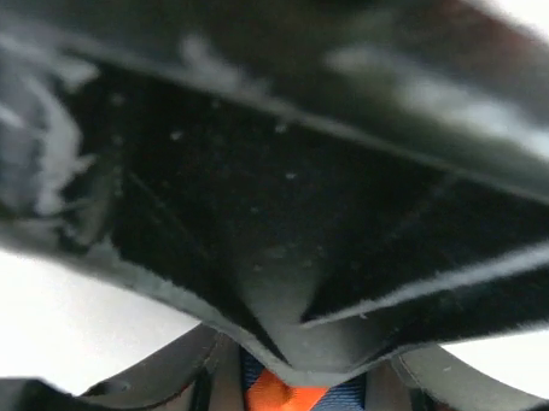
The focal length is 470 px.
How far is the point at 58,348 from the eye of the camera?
6.40 inches

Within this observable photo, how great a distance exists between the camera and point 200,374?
0.268ft

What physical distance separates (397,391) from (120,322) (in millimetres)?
109

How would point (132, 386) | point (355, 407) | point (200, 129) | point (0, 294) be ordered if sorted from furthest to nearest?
1. point (0, 294)
2. point (355, 407)
3. point (132, 386)
4. point (200, 129)

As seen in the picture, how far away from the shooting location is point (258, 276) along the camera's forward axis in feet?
0.205

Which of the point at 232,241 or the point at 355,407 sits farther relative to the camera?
the point at 355,407

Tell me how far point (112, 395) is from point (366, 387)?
0.073 meters

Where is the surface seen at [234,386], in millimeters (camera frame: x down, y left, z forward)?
(41, 9, 105)

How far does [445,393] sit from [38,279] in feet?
0.451

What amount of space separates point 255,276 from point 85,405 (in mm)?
27

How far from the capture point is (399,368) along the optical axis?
82mm

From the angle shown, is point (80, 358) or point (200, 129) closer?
point (200, 129)

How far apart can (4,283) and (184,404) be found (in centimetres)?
12.0

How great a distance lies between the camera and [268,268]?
6.1 centimetres

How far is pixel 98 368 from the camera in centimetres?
16.3

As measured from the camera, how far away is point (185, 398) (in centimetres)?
6.8

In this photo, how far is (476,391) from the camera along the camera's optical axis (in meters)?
0.068

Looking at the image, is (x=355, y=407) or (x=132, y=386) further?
(x=355, y=407)

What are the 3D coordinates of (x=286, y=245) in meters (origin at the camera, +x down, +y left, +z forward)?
(0.005, -0.002, 0.057)

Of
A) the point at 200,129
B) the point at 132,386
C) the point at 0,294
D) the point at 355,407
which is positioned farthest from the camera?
the point at 0,294

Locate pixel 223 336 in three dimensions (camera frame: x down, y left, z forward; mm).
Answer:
(29, 11, 102)

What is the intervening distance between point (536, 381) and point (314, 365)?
0.111 metres

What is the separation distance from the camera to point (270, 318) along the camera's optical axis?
0.070m
